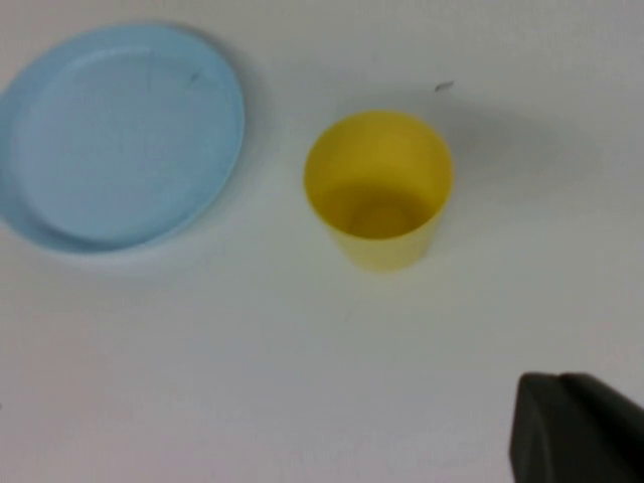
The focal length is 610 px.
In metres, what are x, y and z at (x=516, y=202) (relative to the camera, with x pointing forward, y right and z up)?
(0.398, 0.132, 0.030)

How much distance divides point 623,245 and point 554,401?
319mm

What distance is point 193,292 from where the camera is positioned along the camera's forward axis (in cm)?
40.6

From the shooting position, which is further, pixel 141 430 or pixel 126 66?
pixel 126 66

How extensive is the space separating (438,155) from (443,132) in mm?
98

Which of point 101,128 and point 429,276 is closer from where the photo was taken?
point 429,276

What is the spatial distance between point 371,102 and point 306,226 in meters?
0.106

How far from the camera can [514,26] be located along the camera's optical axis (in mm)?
446

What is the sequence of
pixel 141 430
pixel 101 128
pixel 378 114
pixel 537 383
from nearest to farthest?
1. pixel 537 383
2. pixel 378 114
3. pixel 141 430
4. pixel 101 128

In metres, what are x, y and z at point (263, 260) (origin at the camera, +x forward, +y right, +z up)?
(0.407, -0.034, -0.008)

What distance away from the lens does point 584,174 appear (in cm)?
39.9

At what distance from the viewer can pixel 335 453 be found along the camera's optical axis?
14.20 inches

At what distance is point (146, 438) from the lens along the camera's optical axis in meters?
0.379

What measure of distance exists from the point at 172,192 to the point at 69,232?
0.076 meters

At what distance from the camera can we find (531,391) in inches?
4.17

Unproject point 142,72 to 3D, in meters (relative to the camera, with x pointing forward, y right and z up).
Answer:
(0.469, -0.131, 0.135)

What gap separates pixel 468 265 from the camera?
1.273ft

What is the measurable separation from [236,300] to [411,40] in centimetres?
23.1

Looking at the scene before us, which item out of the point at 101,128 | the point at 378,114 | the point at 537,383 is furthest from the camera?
the point at 101,128

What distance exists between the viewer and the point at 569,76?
0.425m

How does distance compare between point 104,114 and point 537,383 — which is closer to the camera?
point 537,383

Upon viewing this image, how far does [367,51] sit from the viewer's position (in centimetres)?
45.5

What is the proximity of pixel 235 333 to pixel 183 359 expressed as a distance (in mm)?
37
